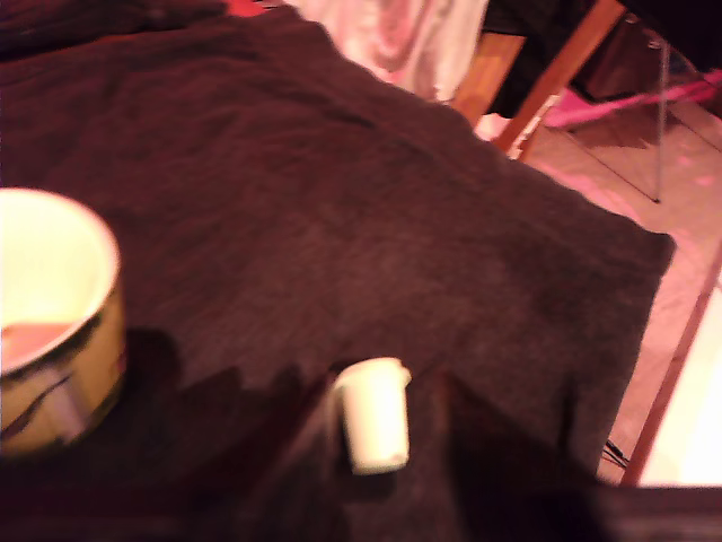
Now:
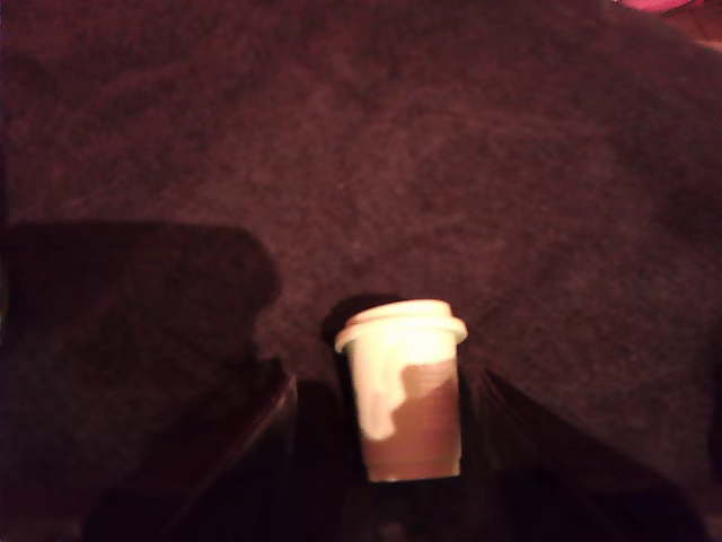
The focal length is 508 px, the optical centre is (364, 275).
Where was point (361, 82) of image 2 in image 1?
[340, 222]
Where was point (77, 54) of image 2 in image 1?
[154, 207]
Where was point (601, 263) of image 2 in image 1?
[496, 336]
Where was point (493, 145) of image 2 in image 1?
[426, 261]
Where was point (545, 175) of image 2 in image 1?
[460, 280]
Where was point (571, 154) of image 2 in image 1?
[476, 266]
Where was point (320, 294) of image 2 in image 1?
[320, 359]
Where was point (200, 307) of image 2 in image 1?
[246, 369]
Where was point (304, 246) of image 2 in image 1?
[308, 329]
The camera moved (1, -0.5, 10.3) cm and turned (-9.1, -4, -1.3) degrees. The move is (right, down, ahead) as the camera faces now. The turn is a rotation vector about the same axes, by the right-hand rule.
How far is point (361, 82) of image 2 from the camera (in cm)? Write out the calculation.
Match in image 1: (340, 222)
Lens distortion: small
Corrected for the turn = (340, 222) rotated by (9.1, 4, 1.3) degrees = (378, 138)
Parallax in y = 138 - 82 = 56 px
Pixels from centre = 138 - 275 = -137 px
Depth = (focal length * move down - pixels from centre * move ahead) / parallax = (508 * (-0.5) - (-137) * 10.3) / 56 = (-254 - (-1411.1)) / 56 = 1157.1 / 56 = 20.7 cm
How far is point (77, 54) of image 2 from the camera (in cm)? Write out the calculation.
Match in image 1: (154, 207)
Lens distortion: small
Corrected for the turn = (154, 207) rotated by (9.1, 4, 1.3) degrees = (190, 121)
Parallax in x = 190 - 77 = 113 px
Pixels from centre = 190 - 364 = -174 px
Depth = (focal length * move right - pixels from centre * move ahead) / parallax = (508 * 1 - (-174) * 10.3) / 113 = (508 - (-1792.2)) / 113 = 2300.2 / 113 = 20.4 cm
